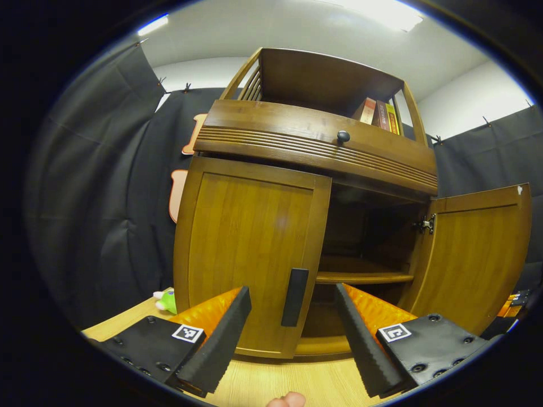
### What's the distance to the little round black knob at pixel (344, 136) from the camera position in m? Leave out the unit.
0.301

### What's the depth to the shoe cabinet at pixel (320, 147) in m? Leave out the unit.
0.317

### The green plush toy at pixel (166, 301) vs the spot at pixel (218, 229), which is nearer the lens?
spot at pixel (218, 229)

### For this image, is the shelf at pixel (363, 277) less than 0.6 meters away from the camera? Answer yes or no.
yes

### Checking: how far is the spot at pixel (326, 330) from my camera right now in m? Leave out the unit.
0.439

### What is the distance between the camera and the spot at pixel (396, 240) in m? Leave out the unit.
0.416

